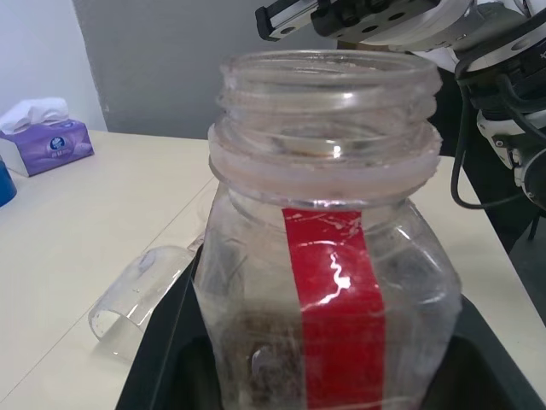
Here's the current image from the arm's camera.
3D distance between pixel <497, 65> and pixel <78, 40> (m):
0.831
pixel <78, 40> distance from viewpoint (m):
0.737
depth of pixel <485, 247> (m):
0.372
